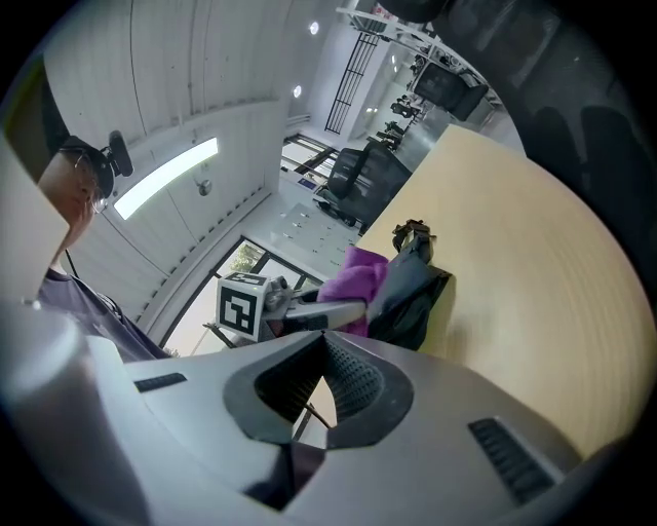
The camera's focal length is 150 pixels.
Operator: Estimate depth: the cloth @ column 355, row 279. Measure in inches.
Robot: 7.5 inches
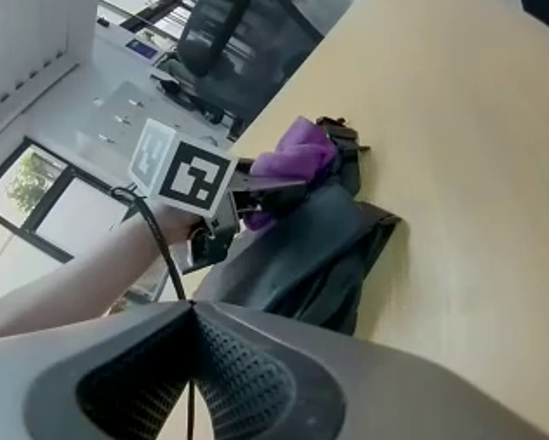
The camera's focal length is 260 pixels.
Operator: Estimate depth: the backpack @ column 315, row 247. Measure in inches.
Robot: 9.4 inches
